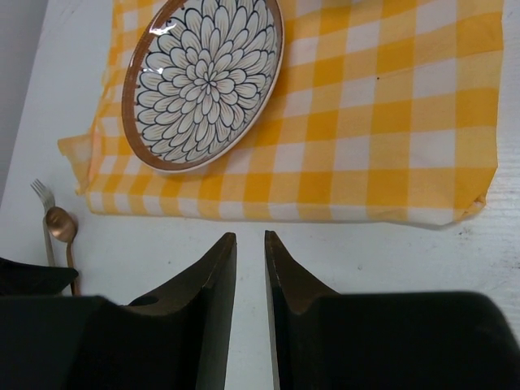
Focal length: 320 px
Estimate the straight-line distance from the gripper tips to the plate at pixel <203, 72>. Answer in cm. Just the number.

25.0

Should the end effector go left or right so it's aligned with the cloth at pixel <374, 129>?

right

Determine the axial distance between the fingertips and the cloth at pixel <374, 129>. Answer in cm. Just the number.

10.1

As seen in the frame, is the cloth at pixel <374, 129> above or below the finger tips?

above

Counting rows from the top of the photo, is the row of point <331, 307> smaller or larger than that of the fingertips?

larger

